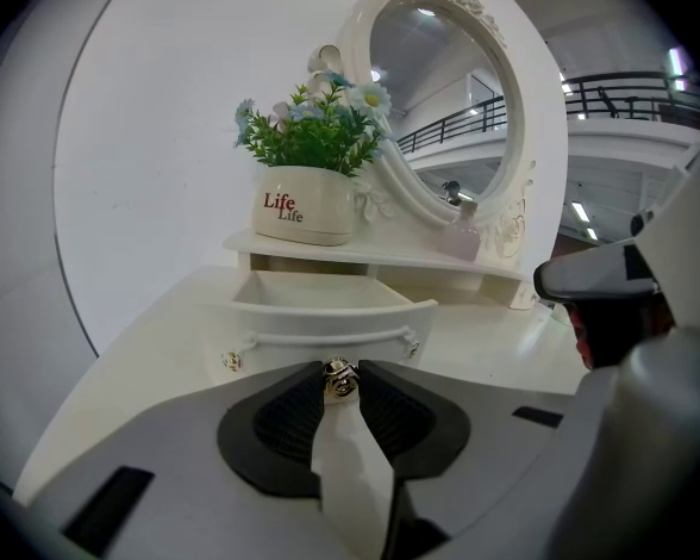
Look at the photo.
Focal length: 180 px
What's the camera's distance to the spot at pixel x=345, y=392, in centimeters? 9.9 cm
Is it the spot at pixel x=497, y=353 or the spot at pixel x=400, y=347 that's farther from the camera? The spot at pixel x=497, y=353
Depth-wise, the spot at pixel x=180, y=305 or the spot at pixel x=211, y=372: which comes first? The spot at pixel x=211, y=372
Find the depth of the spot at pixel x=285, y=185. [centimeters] 15.7 cm
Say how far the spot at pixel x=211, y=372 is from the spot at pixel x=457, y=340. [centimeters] 28.2 cm
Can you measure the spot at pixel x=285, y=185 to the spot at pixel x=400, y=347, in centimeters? 17.4 cm
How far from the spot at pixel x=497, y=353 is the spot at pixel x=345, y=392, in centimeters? 23.0 cm
